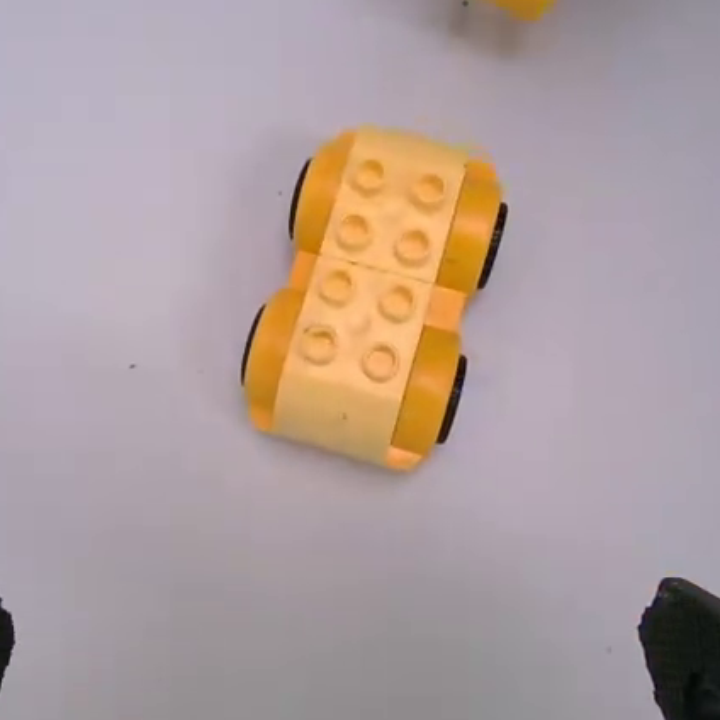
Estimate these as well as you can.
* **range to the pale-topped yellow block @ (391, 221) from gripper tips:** 11 centimetres.
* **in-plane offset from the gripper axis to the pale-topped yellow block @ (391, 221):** 2 centimetres right, 3 centimetres up.
